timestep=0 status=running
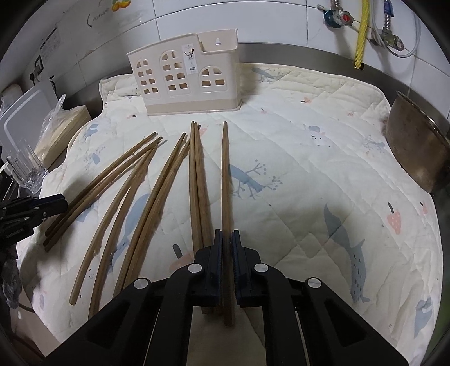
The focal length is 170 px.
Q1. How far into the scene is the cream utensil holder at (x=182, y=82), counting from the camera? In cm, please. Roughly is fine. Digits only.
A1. 23

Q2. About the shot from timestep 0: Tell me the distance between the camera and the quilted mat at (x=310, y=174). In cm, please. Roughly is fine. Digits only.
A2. 16

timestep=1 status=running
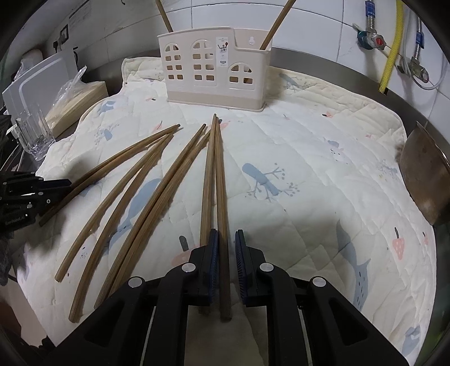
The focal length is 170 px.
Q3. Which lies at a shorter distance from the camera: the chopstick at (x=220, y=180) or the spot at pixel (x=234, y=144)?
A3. chopstick at (x=220, y=180)

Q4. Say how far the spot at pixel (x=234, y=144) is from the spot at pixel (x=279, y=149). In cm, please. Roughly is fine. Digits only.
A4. 5

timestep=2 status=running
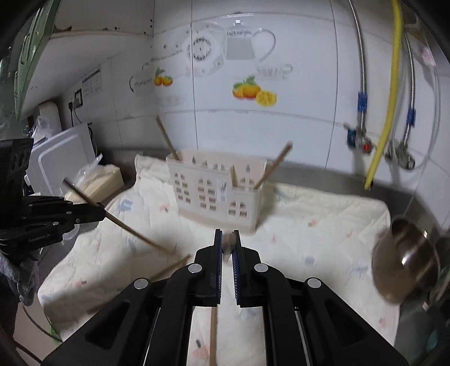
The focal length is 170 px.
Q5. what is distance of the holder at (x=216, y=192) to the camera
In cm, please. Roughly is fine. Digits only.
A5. 32

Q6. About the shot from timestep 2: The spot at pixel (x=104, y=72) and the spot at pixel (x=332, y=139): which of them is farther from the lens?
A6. spot at pixel (x=104, y=72)

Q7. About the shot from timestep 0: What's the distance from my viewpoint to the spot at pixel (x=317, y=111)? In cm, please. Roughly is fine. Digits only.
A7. 26

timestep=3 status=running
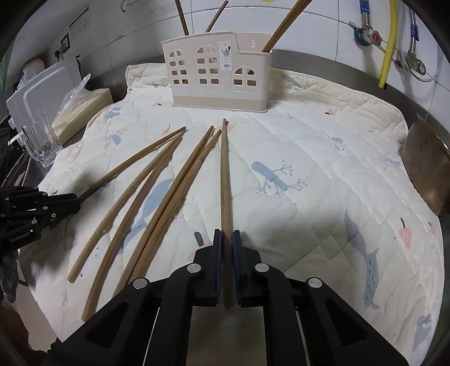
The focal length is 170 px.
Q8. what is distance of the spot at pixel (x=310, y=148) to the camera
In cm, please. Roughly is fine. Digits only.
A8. 20

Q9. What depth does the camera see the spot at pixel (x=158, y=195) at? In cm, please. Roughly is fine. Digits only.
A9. 16

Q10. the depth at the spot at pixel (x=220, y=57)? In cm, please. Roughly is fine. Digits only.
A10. 21

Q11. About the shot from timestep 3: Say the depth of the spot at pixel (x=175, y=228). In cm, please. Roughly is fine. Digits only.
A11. 14

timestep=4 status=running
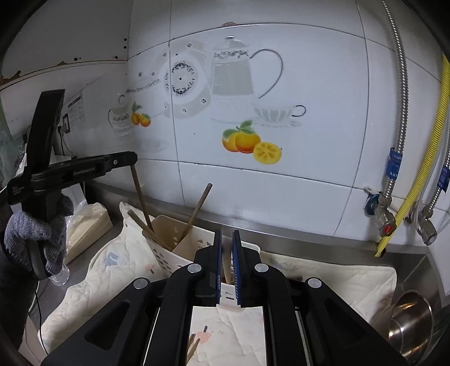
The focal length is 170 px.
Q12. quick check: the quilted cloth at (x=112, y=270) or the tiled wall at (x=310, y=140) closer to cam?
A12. tiled wall

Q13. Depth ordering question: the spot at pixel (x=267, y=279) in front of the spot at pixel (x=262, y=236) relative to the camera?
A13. Yes.

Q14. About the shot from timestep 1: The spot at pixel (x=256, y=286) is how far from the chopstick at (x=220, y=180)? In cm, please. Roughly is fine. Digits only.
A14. 11

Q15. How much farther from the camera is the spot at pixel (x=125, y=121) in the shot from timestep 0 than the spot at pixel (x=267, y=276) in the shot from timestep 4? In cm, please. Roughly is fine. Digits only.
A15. 24

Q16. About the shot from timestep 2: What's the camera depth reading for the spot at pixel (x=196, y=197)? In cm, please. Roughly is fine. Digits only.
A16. 35

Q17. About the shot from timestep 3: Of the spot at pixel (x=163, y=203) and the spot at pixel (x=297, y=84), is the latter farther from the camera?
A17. Yes.

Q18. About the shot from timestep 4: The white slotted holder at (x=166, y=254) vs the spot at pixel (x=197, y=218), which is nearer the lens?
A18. white slotted holder at (x=166, y=254)

